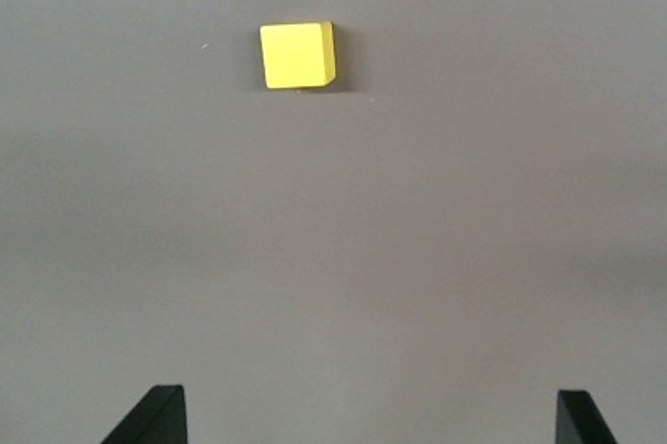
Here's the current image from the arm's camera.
[INFO] block pixel: (296, 54)
